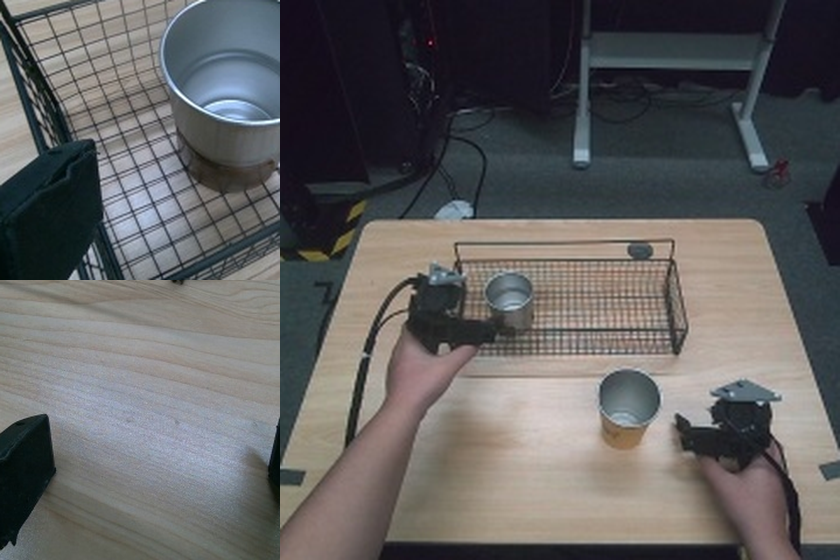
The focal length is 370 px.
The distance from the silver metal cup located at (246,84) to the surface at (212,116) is 95 millimeters.
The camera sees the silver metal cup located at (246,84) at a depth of 226 millimeters.
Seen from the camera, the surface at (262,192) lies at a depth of 212 millimeters.
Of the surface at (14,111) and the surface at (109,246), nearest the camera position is the surface at (109,246).
